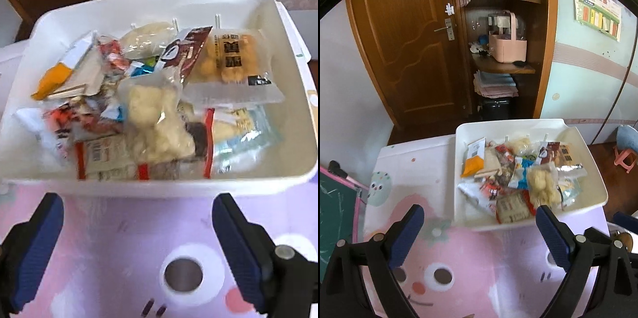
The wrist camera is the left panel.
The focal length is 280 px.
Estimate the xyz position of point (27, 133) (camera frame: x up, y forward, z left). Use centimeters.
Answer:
(2.9, 30.8, 16.1)

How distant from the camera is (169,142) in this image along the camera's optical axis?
0.806 feet

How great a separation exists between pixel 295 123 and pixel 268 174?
0.210ft

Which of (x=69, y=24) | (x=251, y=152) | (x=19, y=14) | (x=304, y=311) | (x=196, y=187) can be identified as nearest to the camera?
(x=304, y=311)

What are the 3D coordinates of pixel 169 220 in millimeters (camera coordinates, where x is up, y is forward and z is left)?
(-67, 291, -11)

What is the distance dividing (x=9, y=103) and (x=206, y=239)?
0.266 m

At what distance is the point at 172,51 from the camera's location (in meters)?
0.265

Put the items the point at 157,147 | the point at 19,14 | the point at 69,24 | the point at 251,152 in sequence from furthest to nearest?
the point at 19,14 → the point at 69,24 → the point at 251,152 → the point at 157,147

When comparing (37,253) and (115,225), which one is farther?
(115,225)

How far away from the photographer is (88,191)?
10.63 inches

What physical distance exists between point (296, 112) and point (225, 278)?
179mm

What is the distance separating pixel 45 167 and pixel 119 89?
14.5cm

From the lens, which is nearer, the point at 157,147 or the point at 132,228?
the point at 157,147

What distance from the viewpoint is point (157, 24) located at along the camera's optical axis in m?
0.298

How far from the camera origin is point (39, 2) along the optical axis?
1317 mm

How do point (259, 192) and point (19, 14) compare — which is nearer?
point (259, 192)

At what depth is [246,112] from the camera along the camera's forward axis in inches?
10.86

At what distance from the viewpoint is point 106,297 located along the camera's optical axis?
274 millimetres

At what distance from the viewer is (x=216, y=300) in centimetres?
25.3

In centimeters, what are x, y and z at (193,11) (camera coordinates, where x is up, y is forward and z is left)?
(19.4, 32.1, -4.9)

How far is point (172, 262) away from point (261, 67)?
220 mm

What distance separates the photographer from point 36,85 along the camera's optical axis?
32.3 cm

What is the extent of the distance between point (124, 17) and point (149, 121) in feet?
0.601
